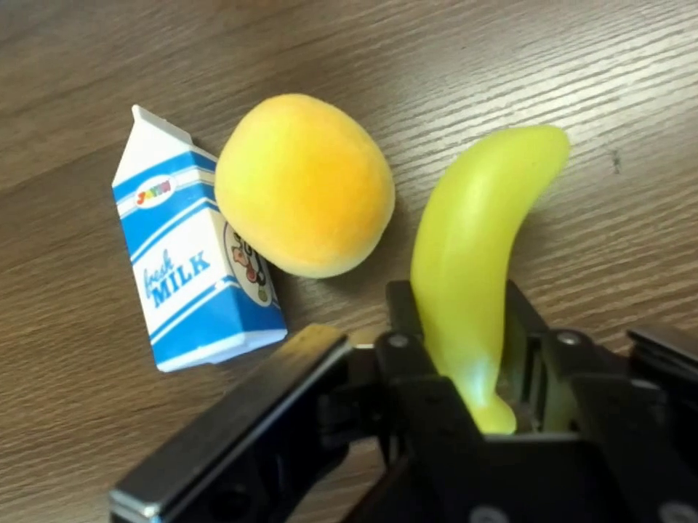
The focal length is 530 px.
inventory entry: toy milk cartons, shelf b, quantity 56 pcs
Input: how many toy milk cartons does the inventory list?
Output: the inventory lists 56 pcs of toy milk cartons.
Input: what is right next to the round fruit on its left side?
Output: the small milk carton is right next to it on the left.
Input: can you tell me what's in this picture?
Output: a toy banana between the jaws of a black gripper, with a round yellow-orange fruit and a small blue and white milk carton on a wood-grain surface.
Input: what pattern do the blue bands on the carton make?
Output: stripes
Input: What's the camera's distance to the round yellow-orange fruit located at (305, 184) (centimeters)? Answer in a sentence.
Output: That's 17.5 cm.
